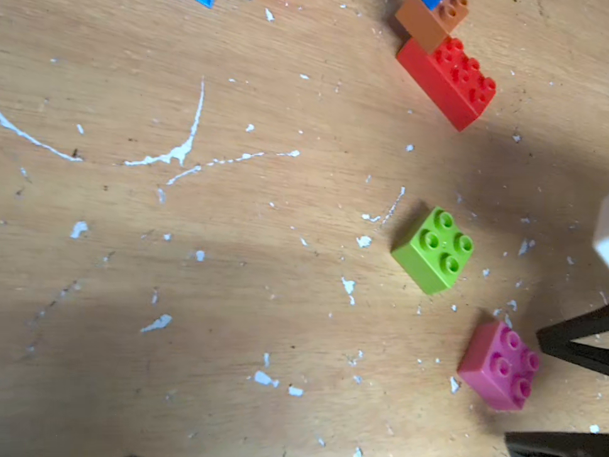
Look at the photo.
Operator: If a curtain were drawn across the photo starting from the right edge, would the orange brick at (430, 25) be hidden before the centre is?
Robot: yes
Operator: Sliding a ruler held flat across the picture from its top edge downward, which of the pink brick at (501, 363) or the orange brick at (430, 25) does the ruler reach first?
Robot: the orange brick
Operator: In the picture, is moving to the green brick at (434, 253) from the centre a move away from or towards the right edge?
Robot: towards
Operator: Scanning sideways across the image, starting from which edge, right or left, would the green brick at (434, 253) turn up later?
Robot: left
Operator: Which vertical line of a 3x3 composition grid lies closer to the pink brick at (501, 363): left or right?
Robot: right
